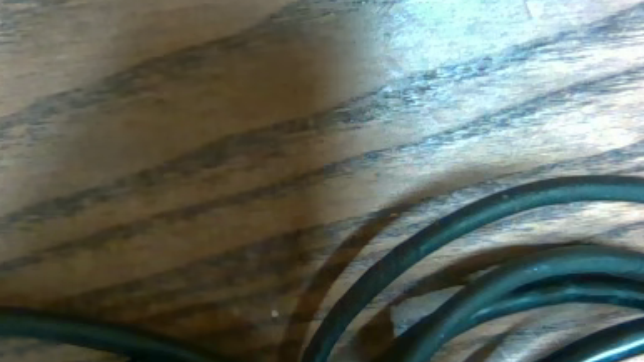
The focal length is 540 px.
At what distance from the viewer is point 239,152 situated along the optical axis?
8.6cm

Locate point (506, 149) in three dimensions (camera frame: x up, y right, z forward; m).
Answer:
(0.005, 0.029, 0.089)

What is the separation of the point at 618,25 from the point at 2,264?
4.14 inches

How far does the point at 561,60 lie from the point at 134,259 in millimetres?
75

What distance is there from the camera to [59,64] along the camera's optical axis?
0.081 metres

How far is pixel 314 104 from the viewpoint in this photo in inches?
3.35

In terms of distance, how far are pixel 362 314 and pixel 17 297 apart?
0.195 ft

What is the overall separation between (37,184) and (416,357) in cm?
6.7

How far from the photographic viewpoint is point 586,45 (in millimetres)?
86

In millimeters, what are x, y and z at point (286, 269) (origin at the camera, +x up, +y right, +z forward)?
(-15, -6, 90)

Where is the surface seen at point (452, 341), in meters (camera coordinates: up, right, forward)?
(-0.027, 0.022, 0.094)

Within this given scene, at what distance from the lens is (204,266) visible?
89mm

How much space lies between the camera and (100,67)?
81mm

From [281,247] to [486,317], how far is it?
0.036m

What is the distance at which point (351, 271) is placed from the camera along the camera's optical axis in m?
0.091

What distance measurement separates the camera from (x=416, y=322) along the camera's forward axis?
0.092m

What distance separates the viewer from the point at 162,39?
0.081 m

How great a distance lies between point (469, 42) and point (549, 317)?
0.158 feet
